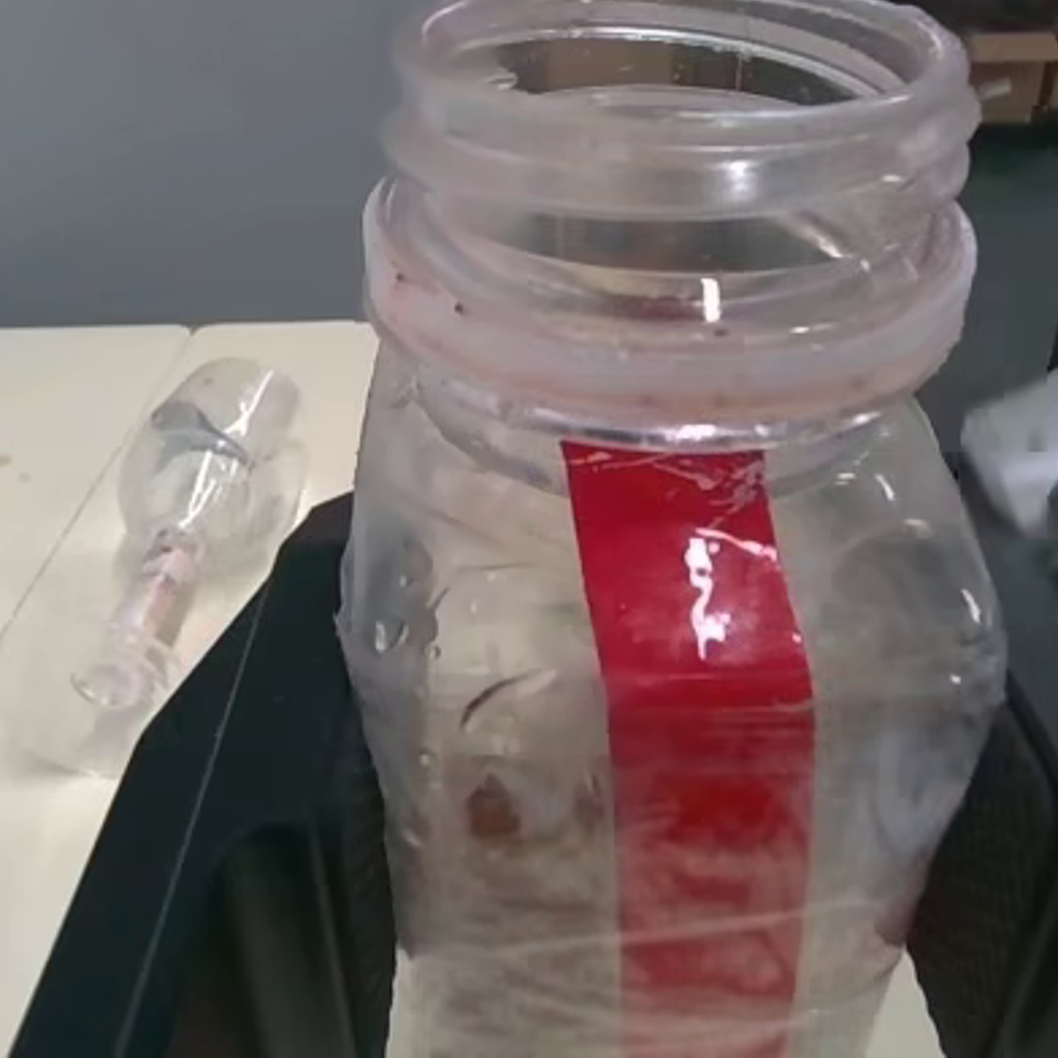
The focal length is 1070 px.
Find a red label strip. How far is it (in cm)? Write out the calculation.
Pixel: (704, 667)
Edges: (614, 755), (816, 734)
Size in the image = √((816 - 614)² + (755 - 734)²) = 203 px
Physical size ≈ 1.1 cm
Distance = focal length × physical size / size in the image = 1070 × 1.1 / 203 = 5.8 cm
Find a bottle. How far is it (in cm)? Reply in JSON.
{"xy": [650, 477], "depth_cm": 6.4}
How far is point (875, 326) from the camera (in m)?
0.061
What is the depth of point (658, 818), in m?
0.062
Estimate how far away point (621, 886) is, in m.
0.065
